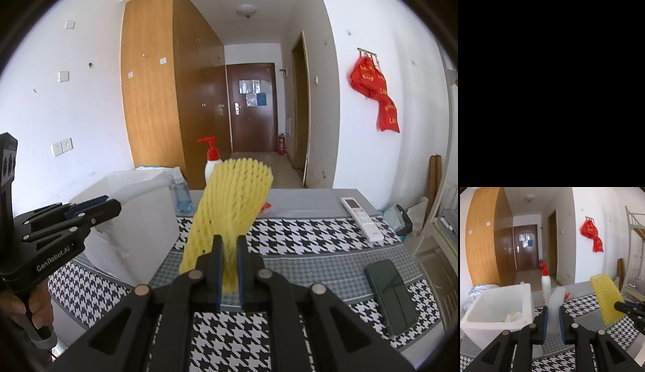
Relative to the camera, point (292, 64) sits at a depth of 2.0 m.
Relative to the camera, the houndstooth table at (301, 238) sits at a depth of 0.4 m.
When the box at (138, 229) and the blue spray bottle at (180, 197) are compared by distance to the camera, the closer is the box.
From the viewpoint of this photo, the remote at (362, 216) is 0.3 m away.
Measured from the camera, point (257, 137) is 3.7 m away.
The direct distance between the houndstooth table at (301, 238) and point (206, 122) works out to 2.0 m.
Point (226, 88) appears at a camera distance of 3.2 m.
